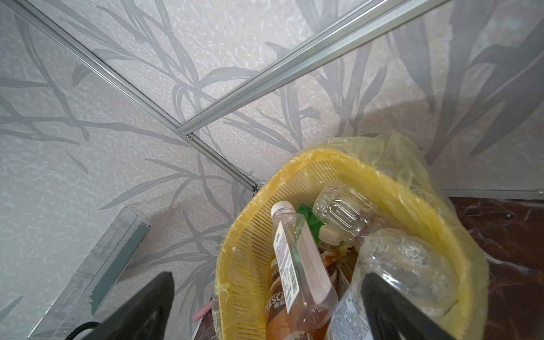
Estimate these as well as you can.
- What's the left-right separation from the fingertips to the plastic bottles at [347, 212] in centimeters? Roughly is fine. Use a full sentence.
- Centering the tool tip on the plastic bottles at [347, 212] calls for a sideways translation of 12 cm right.
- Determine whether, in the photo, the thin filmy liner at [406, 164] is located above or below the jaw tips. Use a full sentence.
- In the photo, the thin filmy liner at [406, 164] is above the jaw tips.
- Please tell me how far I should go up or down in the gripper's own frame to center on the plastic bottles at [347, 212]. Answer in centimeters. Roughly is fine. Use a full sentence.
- The up/down offset of the plastic bottles at [347, 212] from the tool axis, in the gripper's frame, is 8 cm down.
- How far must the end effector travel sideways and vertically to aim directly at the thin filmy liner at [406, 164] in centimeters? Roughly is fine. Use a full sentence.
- The planar move that aligns the end effector with the thin filmy liner at [406, 164] is 14 cm right and 1 cm up.
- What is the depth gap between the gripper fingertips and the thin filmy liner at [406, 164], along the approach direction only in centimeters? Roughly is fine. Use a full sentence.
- Projected onto the approach axis, the distance from the fingertips to the thin filmy liner at [406, 164] comes to 11 cm.
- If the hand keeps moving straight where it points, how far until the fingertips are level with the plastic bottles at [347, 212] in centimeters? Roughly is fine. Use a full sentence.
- The gripper's remaining advance to be level with the plastic bottles at [347, 212] is 15 cm.
